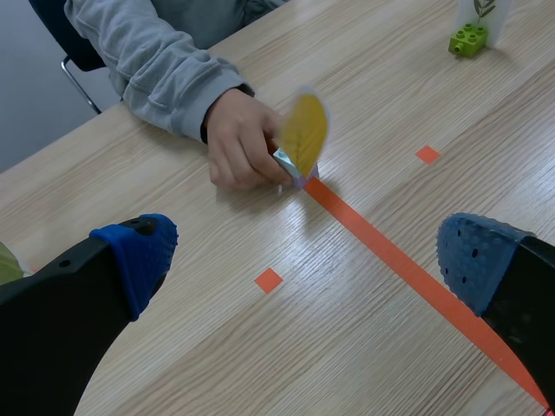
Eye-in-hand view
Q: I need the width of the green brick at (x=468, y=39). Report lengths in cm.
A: That'd be about 4.3 cm.
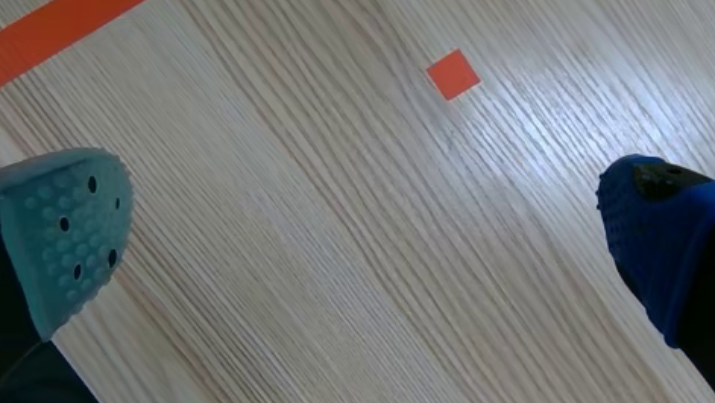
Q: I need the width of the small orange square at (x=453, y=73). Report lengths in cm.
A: That'd be about 2.1 cm.
